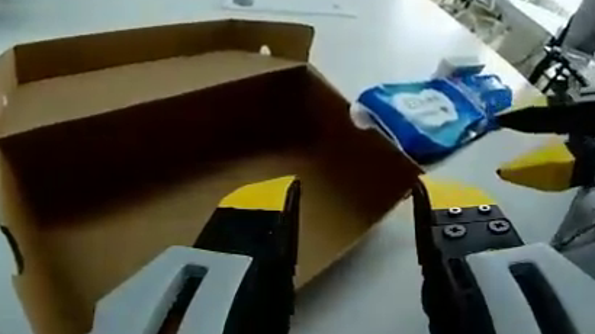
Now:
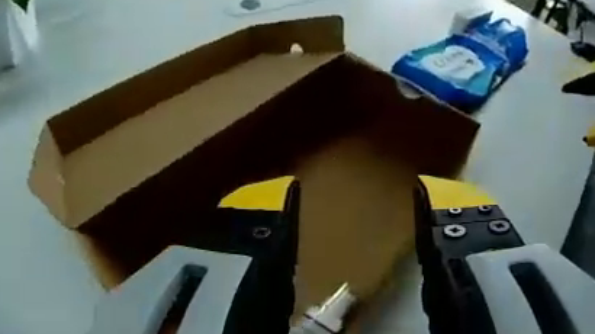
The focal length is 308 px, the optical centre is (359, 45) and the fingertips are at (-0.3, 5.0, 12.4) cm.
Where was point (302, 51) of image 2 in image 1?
[269, 54]
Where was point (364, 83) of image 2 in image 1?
[318, 100]
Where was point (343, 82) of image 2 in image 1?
[298, 93]
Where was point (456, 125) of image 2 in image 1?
[399, 168]
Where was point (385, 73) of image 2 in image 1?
[341, 95]
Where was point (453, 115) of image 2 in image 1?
[398, 156]
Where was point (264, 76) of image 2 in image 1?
[226, 66]
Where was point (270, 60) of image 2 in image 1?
[239, 55]
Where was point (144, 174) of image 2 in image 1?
[73, 115]
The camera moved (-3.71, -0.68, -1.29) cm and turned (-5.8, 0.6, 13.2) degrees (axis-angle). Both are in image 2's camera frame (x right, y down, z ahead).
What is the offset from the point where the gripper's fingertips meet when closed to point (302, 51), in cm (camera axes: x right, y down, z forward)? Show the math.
Same point in image 1: (269, 54)
Lens distortion: small
With the camera's turn undone = (269, 54) rotated by (5.8, -0.6, -13.2) degrees = (266, 44)
Parallax in x = 266 - 302 = -36 px
Pixels from centre = 266 - 359 = -93 px
Depth = (focal length × move right - pixels from centre × move ahead) / parallax = (308 × (-3.71) - (-93) × (-1.29)) / (-36) = (-1142.68 - 119.97) / (-36) = -1262.65 / (-36) = 35.1 cm
Right of the camera = (x - centre x) × depth / focal length = (302 - 359) × 35.1 / 308 = -6.5 cm
Down from the camera = (y - centre y) × depth / focal length = (51 - 45) × 35.1 / 308 = 0.7 cm
Offset = (right, down, depth) - fingertips = (-6.5, 0.7, 35.1) - (-0.3, 5.0, 12.4) = (-6.2, -4.3, 22.7) cm
Between the fingers? no
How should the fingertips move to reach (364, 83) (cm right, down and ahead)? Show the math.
Same point in image 1: (318, 100)
Lens distortion: small
With the camera's turn undone = (318, 100) rotated by (5.8, -0.6, -13.2) degrees = (325, 77)
Parallax in x = 325 - 364 = -39 px
Pixels from centre = 325 - 359 = -34 px
Depth = (focal length × move right - pixels from centre × move ahead) / parallax = (308 × (-3.71) - (-34) × (-1.29)) / (-39) = (-1142.68 - 43.86) / (-39) = -1186.54 / (-39) = 30.4 cm
Right of the camera = (x - centre x) × depth / focal length = (364 - 359) × 30.4 / 308 = 0.5 cm
Down from the camera = (y - centre y) × depth / focal length = (83 - 45) × 30.4 / 308 = 3.8 cm
Offset = (right, down, depth) - fingertips = (0.5, 3.8, 30.4) - (-0.3, 5.0, 12.4) = (0.8, -1.2, 18.0) cm
Between the fingers? no
